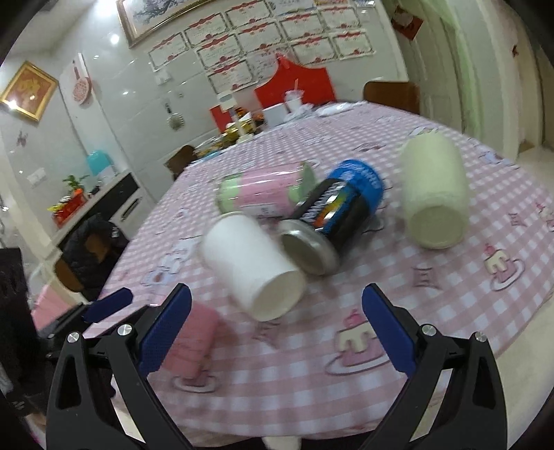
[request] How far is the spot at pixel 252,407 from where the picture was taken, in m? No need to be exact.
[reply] Approximately 0.12 metres.
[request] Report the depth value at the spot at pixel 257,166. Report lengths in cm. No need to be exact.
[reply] 51 centimetres, roughly.
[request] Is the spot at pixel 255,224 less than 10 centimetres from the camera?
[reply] No
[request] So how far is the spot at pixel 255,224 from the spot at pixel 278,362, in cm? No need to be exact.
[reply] About 13 centimetres, straight-line.
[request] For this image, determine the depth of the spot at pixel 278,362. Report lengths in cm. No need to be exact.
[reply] Approximately 14 centimetres.
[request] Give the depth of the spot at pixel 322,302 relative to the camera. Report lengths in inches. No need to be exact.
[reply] The camera is 7 inches from the spot at pixel 322,302.
